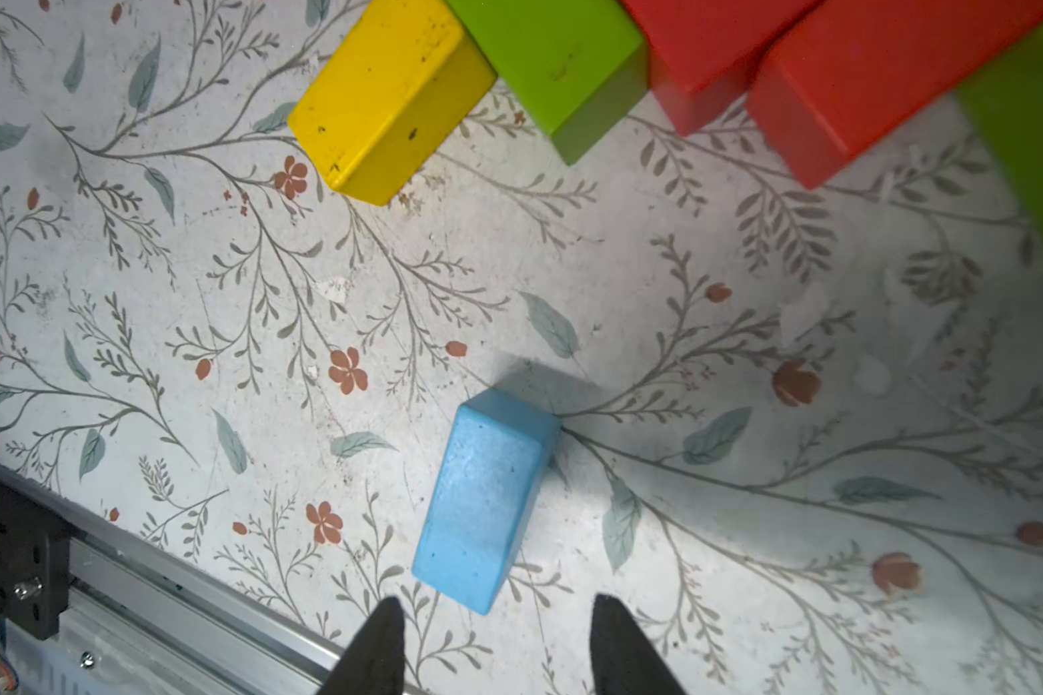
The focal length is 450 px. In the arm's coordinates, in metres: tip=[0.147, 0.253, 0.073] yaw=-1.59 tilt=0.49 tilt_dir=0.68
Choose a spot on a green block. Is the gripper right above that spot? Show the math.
Green block: pixel (557, 37)
Where the gripper would land: (568, 507)
Offset right in the picture ≈ 0.003 m
Offset up in the picture ≈ 0.125 m
Picture right, in the arm's axes = (cos(yaw), sin(yaw)) = (cos(-1.59), sin(-1.59)) = (-0.019, -1.000)
Picture up, in the arm's axes = (-sin(yaw), cos(yaw)) = (1.000, -0.019)
Move = offset right × picture right + offset up × picture up = 0.003 × (-0.019, -1.000) + 0.125 × (1.000, -0.019) = (0.125, -0.005) m
New position = tip + move = (0.147, 0.253) + (0.125, -0.005) = (0.272, 0.248) m
Length of the move = √(0.125² + (-0.005)²) = 0.125 m
Lined up (within 0.02 m)? 0.125 ≥ 0.02, so no
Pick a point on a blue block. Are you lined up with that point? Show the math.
Blue block: pixel (505, 435)
Where the gripper would land: (568, 507)
Offset right in the picture ≈ -0.013 m
Offset up in the picture ≈ 0.029 m
Picture right, in the arm's axes = (cos(yaw), sin(yaw)) = (cos(-1.59), sin(-1.59)) = (-0.019, -1.000)
Picture up, in the arm's axes = (-sin(yaw), cos(yaw)) = (1.000, -0.019)
Move = offset right × picture right + offset up × picture up = -0.013 × (-0.019, -1.000) + 0.029 × (1.000, -0.019) = (0.029, 0.012) m
New position = tip + move = (0.147, 0.253) + (0.029, 0.012) = (0.176, 0.265) m
Length of the move = √(0.029² + 0.012²) = 0.031 m
Lined up (within 0.02 m)? 0.031 ≥ 0.02, so no
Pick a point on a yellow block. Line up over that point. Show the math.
Yellow block: pixel (407, 77)
Where the gripper would land: (568, 507)
Offset right in the picture ≈ -0.041 m
Offset up in the picture ≈ 0.123 m
Picture right, in the arm's axes = (cos(yaw), sin(yaw)) = (cos(-1.59), sin(-1.59)) = (-0.019, -1.000)
Picture up, in the arm's axes = (-sin(yaw), cos(yaw)) = (1.000, -0.019)
Move = offset right × picture right + offset up × picture up = -0.041 × (-0.019, -1.000) + 0.123 × (1.000, -0.019) = (0.124, 0.039) m
New position = tip + move = (0.147, 0.253) + (0.124, 0.039) = (0.271, 0.292) m
Length of the move = √(0.124² + 0.039²) = 0.130 m
Lined up already (within 0.02 m)? 0.130 ≥ 0.02, so no
